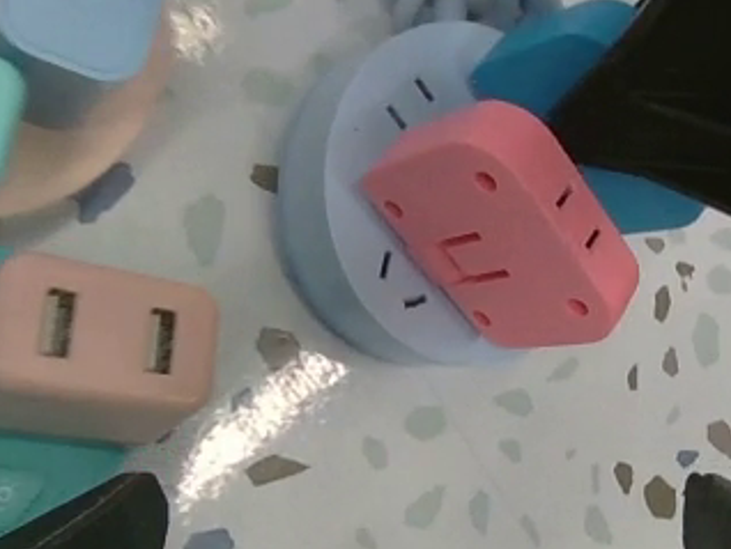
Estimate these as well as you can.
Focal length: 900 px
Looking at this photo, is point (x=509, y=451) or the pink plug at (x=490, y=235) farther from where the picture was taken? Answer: Point (x=509, y=451) is deeper.
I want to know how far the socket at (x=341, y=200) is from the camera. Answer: It's 0.238 metres away.
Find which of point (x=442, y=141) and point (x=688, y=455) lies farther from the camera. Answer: Point (x=688, y=455) is the farther one.
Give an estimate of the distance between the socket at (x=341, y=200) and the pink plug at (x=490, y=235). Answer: The distance is about 0.043 metres.
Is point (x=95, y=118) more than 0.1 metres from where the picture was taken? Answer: Yes
